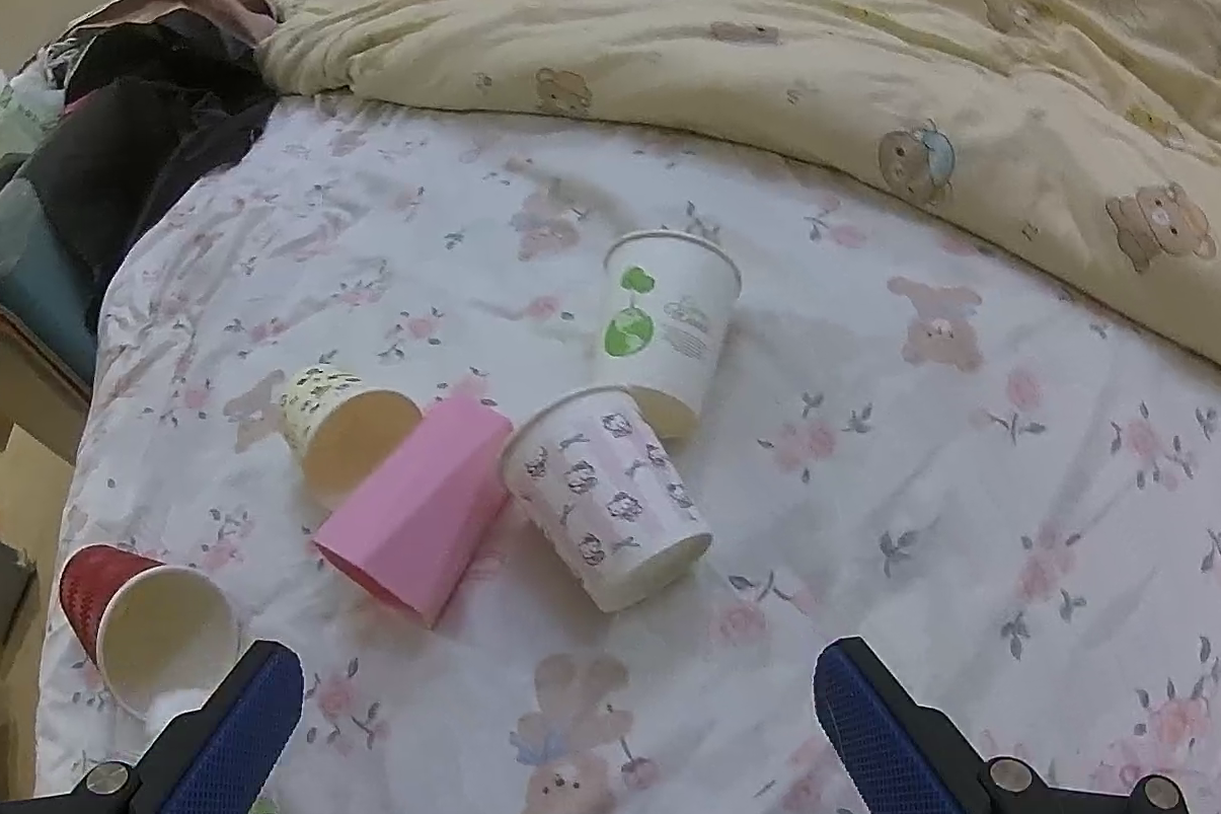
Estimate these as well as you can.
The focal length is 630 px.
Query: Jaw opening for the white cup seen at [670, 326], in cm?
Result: 5.7
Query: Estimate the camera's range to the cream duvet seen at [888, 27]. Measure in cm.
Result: 34.7
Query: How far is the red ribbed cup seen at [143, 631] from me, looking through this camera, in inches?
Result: 10.7
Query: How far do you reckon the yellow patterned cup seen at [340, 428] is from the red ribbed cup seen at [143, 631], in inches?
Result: 6.2
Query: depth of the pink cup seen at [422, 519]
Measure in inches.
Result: 10.1
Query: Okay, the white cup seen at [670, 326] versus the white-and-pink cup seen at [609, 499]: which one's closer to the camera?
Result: white-and-pink cup
